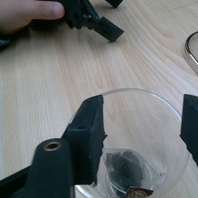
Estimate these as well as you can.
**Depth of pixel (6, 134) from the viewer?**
~0.24 m

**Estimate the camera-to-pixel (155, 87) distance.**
~0.24 m

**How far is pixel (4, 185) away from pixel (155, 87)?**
~0.20 m

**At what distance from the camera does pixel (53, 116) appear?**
~0.24 m

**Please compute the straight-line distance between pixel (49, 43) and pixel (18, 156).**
~0.18 m

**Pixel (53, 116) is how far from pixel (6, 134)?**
~0.05 m

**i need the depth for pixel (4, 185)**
~0.07 m

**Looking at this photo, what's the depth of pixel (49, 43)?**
~0.32 m

